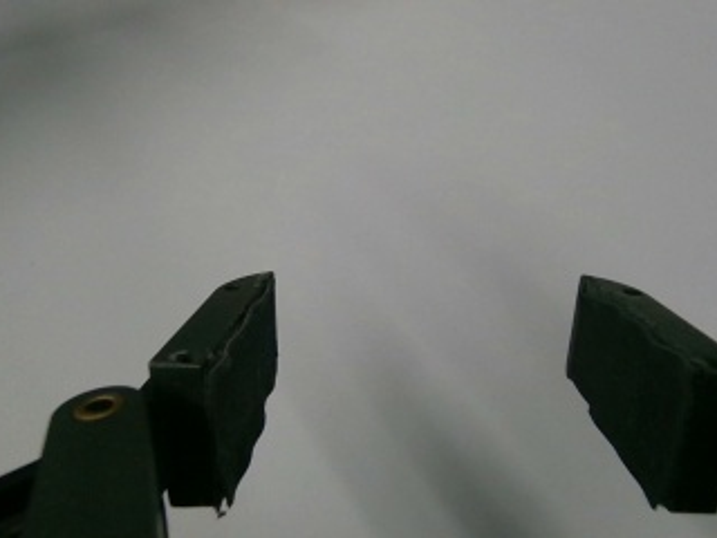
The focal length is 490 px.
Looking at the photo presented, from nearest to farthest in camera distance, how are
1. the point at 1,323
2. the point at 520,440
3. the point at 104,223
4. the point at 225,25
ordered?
the point at 520,440, the point at 1,323, the point at 104,223, the point at 225,25

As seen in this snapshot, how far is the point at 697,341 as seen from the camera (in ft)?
0.24

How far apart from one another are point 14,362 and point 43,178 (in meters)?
0.11

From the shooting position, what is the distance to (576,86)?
23.4 cm

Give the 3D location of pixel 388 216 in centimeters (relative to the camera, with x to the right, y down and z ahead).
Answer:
(1.3, -2.3, 21.2)

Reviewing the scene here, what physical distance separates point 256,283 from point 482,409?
0.10 meters

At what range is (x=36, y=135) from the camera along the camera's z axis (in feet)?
0.95

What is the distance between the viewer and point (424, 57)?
26.7 cm

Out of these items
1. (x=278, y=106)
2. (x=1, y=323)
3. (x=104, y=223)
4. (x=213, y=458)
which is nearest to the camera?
(x=213, y=458)

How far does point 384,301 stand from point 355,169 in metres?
0.07

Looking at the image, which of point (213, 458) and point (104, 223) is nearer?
point (213, 458)

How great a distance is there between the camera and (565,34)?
25.6 centimetres

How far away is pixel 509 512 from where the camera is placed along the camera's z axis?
0.471ft

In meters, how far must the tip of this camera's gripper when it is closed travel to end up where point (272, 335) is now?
0.03

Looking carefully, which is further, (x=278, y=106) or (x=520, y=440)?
(x=278, y=106)

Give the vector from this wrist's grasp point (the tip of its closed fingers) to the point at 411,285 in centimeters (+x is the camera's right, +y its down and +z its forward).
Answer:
(0.8, 0.0, 7.9)

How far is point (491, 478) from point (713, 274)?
0.361 ft

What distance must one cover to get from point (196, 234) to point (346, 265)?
0.07 meters

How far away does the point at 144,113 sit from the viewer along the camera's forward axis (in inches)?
11.15

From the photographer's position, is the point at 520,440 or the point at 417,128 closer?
the point at 520,440

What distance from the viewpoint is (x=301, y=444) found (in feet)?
0.55

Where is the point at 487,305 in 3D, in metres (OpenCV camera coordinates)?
(0.048, 0.014, 0.181)

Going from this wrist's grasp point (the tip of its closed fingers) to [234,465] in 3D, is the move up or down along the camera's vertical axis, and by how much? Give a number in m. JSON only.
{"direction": "down", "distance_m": 0.025}

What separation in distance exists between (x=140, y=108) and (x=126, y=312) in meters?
0.14

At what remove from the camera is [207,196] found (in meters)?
0.24

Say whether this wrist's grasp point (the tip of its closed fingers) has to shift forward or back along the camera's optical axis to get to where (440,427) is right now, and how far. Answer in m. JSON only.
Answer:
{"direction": "forward", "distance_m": 0.049}

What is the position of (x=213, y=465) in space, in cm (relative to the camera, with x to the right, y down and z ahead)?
(-2.1, 2.9, 7.2)
